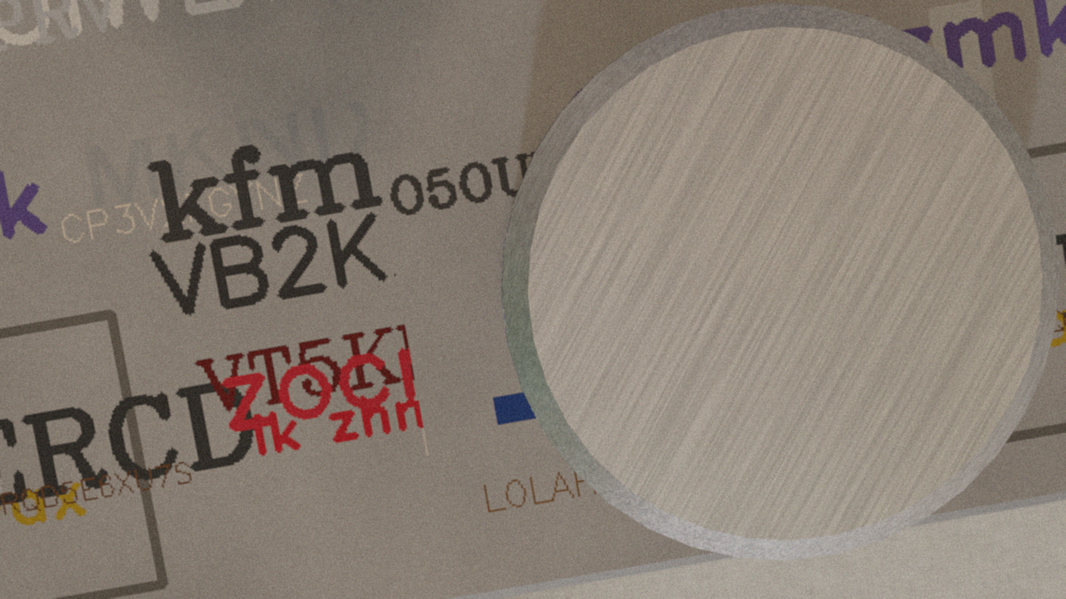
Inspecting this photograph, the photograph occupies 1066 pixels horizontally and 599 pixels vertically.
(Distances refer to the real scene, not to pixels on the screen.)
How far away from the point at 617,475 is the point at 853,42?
0.073 m

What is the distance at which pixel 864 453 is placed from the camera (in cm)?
21.6

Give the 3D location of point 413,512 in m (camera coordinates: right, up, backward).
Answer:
(-0.021, -0.037, -0.252)

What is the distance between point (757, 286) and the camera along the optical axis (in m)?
0.215

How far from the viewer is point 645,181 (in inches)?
8.42

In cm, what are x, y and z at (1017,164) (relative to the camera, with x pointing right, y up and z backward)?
(7.2, 2.0, -21.5)

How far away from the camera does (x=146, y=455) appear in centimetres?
25.1

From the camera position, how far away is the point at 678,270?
0.215m

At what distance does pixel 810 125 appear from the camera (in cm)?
21.3

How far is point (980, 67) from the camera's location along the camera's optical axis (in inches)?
9.75

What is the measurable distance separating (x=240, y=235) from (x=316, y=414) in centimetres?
3.4

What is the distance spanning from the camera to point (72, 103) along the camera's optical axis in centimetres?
24.8

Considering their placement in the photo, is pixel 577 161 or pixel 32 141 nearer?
pixel 577 161

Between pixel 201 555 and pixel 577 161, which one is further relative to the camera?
pixel 201 555

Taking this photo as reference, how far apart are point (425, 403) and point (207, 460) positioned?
0.040 meters

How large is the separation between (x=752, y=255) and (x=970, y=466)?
0.046 meters

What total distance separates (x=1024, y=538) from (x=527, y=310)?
2.816 ft

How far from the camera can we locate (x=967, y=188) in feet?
0.702

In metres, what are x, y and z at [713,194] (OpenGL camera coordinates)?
(0.027, 0.016, -0.214)

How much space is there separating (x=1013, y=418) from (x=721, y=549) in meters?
0.048

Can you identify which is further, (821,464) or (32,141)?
(32,141)
